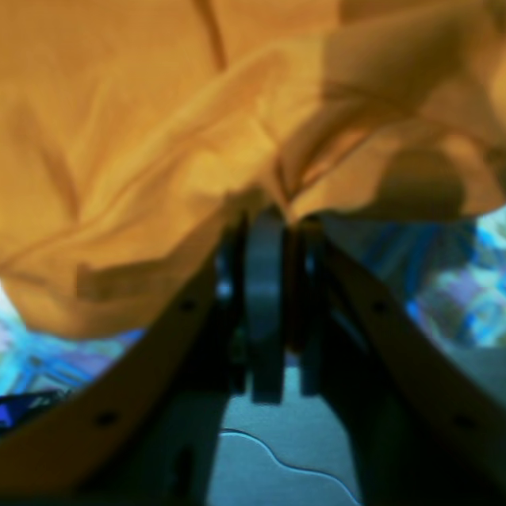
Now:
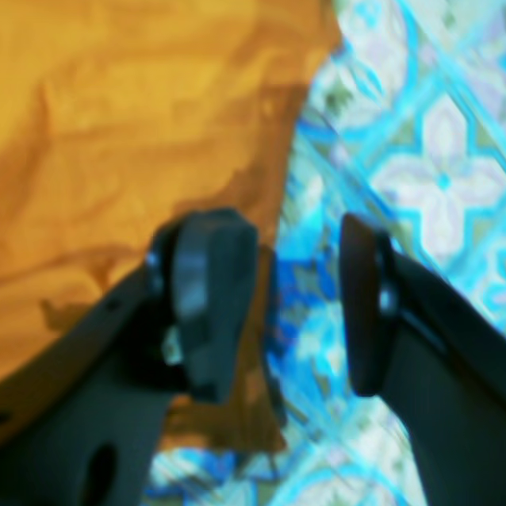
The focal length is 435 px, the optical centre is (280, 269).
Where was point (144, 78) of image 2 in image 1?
out of view
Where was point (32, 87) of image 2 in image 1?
out of view
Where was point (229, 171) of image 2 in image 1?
out of view
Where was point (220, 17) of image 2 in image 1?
out of view
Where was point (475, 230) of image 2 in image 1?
out of view
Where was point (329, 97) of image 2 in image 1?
out of view
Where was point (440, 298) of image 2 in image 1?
on the gripper
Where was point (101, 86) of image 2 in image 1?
out of view
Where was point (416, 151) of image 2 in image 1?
out of view
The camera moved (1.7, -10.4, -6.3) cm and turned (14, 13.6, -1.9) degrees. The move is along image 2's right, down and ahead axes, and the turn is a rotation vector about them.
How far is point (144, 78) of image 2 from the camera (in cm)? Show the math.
Match in image 1: out of view, so can't triangulate
Estimated depth: about 19.1 cm
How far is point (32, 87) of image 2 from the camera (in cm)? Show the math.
Match in image 1: out of view, so can't triangulate
Estimated depth: about 18.1 cm
